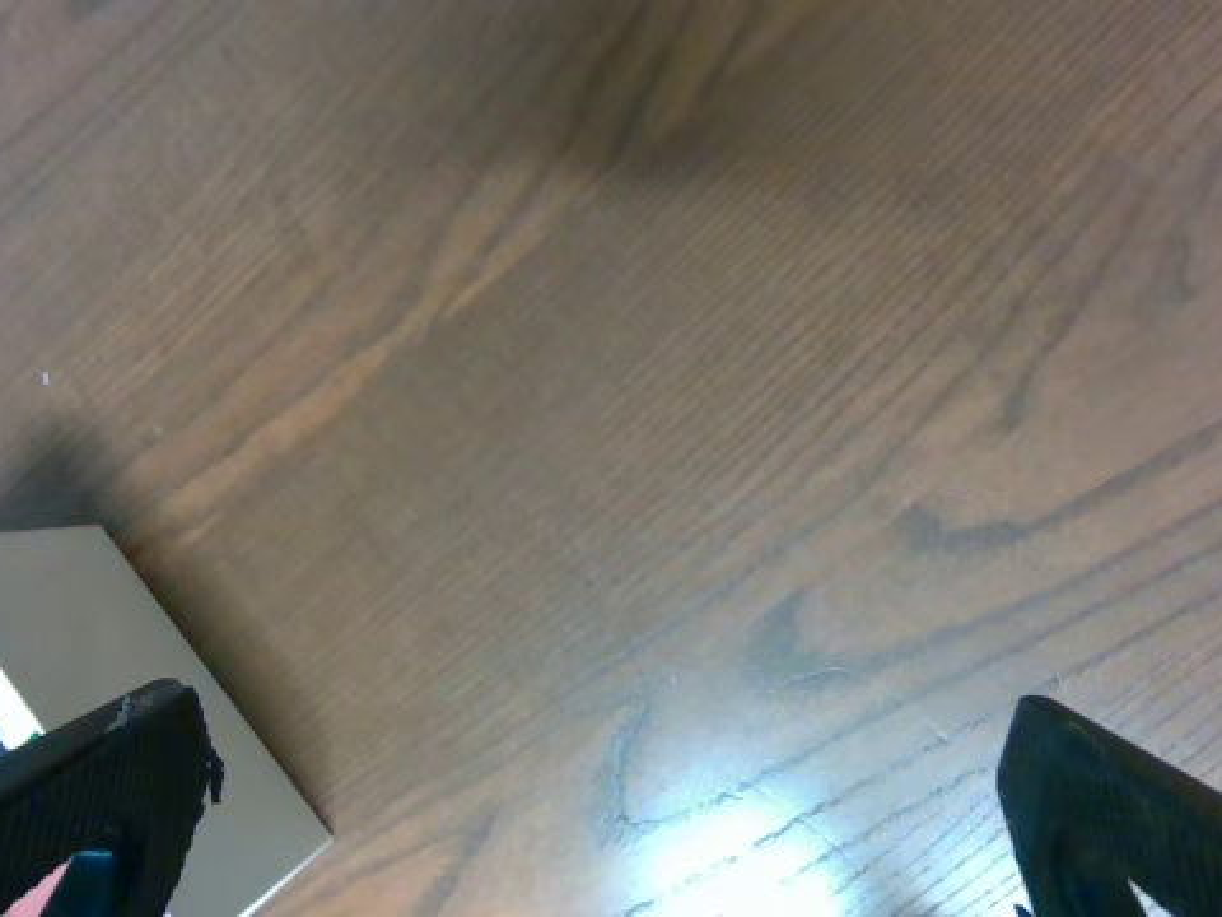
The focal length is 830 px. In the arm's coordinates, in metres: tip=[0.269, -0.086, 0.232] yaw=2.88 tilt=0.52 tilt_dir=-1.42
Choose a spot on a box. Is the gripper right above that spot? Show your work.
Box: at (26, 597)
Going straight down, the gripper lands at: (732, 569)
Gap right in the image ≈ -0.278 m
Gap up in the image ≈ -0.014 m
Image right, in the arm's axes = (cos(yaw), sin(yaw)) = (cos(2.88), sin(2.88)) = (-0.966, 0.259)
Image up, in the arm's axes = (-sin(yaw), cos(yaw)) = (-0.259, -0.966)
Move = gap right * image right + gap up * image up = -0.278 * (-0.966, 0.259) + (-0.014) * (-0.259, -0.966) = (0.272, -0.058) m
New position = tip + move = (0.269, -0.086) + (0.272, -0.058) = (0.541, -0.144) m
Length of the move = sqrt(0.272^2 + (-0.058)^2) = 0.278 m
Lined up (within 0.02 m)? 0.278 >= 0.02, so no
